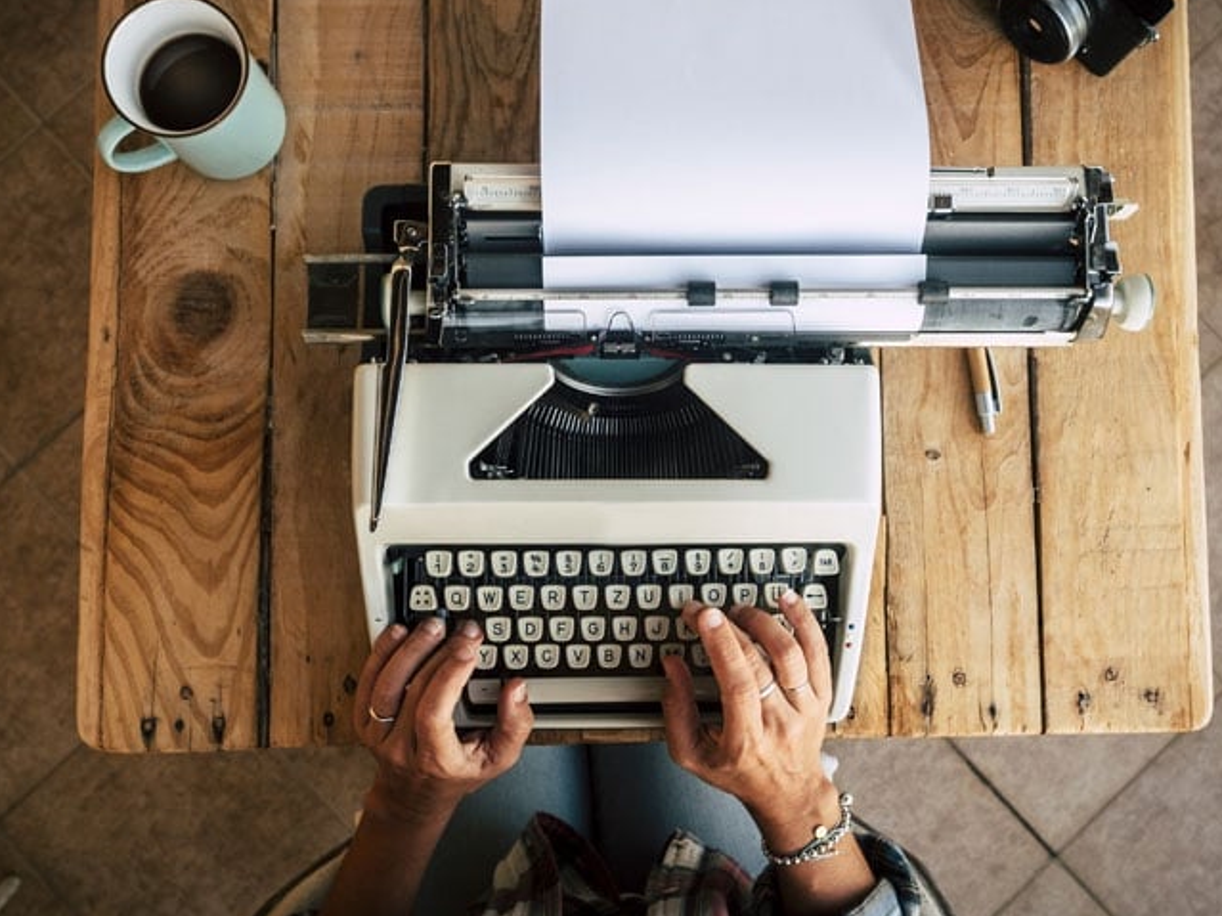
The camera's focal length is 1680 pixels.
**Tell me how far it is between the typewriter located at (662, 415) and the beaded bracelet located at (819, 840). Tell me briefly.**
Estimated: 27.0 cm.

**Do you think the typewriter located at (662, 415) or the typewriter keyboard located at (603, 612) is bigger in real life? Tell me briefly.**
The typewriter is physically larger.

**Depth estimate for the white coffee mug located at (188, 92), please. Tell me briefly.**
The white coffee mug located at (188, 92) sits about 96.5 cm away.

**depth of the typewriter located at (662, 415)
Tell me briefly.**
The camera is 95.1 cm from the typewriter located at (662, 415).

